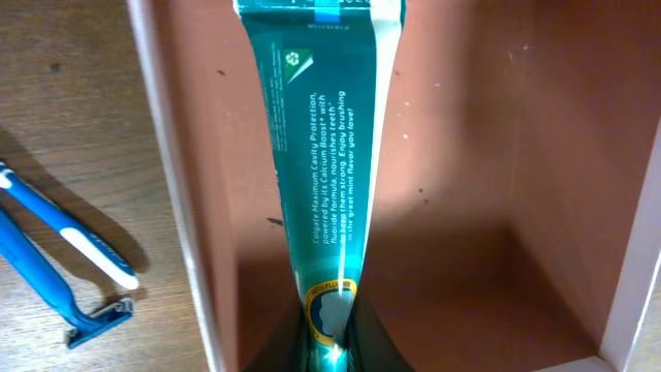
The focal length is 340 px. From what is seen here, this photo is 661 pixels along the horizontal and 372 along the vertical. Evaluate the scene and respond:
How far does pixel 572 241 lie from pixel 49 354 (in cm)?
31.8

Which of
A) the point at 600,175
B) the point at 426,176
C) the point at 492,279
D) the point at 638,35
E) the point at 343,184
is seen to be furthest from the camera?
the point at 492,279

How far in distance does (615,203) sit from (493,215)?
8.1 centimetres

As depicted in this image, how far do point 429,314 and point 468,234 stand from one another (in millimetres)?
62

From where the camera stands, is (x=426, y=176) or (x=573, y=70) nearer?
(x=573, y=70)

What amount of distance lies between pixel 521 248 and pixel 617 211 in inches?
3.07

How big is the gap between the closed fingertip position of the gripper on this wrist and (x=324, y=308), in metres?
0.021

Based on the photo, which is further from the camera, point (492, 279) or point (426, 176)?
point (492, 279)

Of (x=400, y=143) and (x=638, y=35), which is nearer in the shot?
(x=638, y=35)

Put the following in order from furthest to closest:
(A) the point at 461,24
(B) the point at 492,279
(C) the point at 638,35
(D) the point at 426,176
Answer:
(B) the point at 492,279 → (D) the point at 426,176 → (A) the point at 461,24 → (C) the point at 638,35

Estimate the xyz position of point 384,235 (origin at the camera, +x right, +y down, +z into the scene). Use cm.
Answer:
(3.5, 3.2, 22.3)

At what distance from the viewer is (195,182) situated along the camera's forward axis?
190mm

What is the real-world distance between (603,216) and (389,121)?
11.8 cm

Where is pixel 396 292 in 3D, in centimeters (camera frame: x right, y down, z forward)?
(4.6, 7.5, 23.8)

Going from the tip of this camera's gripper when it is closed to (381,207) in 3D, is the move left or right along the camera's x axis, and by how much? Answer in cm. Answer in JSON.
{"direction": "right", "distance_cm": 3.3}

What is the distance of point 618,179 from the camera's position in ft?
0.501

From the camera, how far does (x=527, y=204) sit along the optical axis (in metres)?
0.217

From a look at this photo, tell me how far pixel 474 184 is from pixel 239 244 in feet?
0.516

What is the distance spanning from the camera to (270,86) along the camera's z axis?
0.064 m

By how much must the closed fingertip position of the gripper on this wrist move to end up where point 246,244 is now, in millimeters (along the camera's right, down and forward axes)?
(-52, 2, 111)

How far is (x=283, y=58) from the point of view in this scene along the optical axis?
0.063 metres

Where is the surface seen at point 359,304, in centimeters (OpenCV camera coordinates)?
(0.7, 2.8, 8.0)

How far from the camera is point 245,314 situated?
219 mm

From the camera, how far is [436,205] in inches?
8.76

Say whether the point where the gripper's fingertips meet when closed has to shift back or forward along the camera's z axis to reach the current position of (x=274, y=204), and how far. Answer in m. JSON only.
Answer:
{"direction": "forward", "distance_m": 0.107}

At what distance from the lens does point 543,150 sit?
19.8 centimetres

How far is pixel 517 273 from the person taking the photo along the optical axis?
0.231 metres
